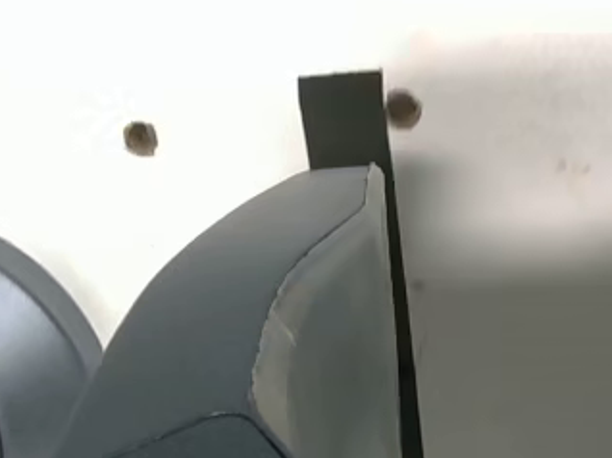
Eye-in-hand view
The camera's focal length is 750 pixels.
I want to know how far the spot at (561,210) is from the camera. Give it in cm. 17.9
I want to know how far the spot at (158,91) is from the camera. Give it in cm. 18.4
I want to know how far the spot at (218,20) is from the camera. Give it in cm. 17.6
I want to know how far the spot at (85,249) is from the camera. Give it in cm. 20.1
I want to know how far the spot at (607,131) is from the camera. Give it in cm. 17.1
